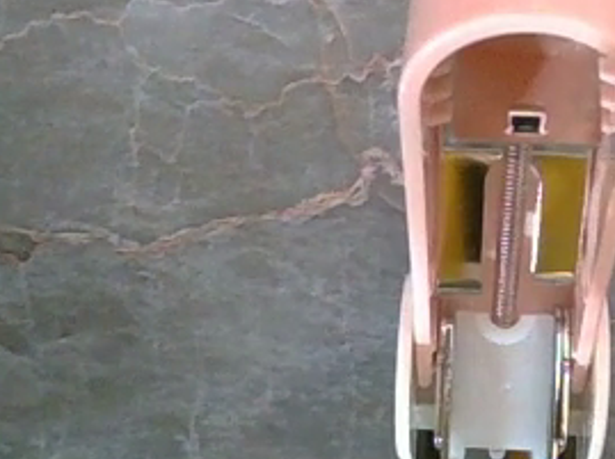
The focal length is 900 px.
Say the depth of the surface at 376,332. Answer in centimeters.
Approximately 13.8 cm
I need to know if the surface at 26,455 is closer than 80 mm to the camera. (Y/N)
N
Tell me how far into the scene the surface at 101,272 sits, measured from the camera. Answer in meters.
Approximately 0.146 m
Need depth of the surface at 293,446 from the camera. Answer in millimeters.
Approximately 140 mm
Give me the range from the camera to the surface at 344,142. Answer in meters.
Approximately 0.140 m
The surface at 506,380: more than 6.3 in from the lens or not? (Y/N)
N
